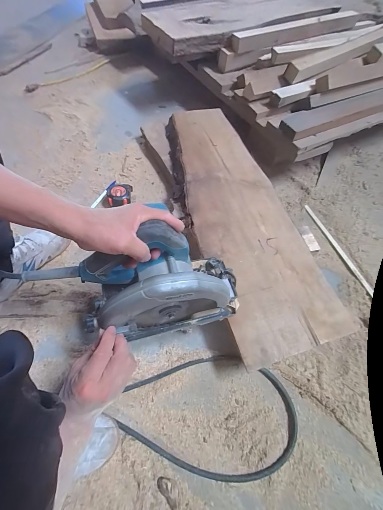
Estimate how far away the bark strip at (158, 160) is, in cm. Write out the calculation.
Opposite edges: (156, 122), (168, 196)
True size ~ 24.0 cm
Size in the image = sqrt((168 - 156)**2 + (196 - 122)**2) = 75 px
Focal length ~ 240 px
Distance from the camera = focal length * true size / size in the image = 240 * 24.0 / 75 = 76.8 cm
